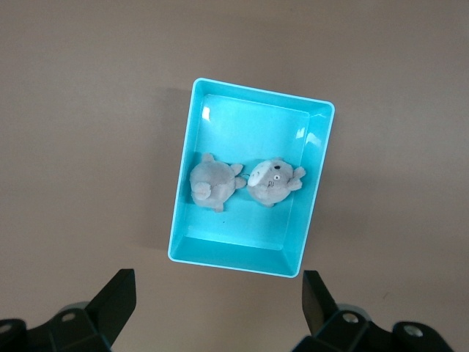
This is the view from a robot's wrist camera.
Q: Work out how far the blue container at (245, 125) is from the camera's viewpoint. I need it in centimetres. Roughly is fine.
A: about 58 centimetres
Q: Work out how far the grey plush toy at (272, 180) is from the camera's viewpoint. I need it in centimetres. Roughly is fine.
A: about 53 centimetres
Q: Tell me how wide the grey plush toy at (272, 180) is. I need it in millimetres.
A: about 91 millimetres
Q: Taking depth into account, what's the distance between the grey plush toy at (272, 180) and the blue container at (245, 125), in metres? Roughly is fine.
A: about 0.13 metres
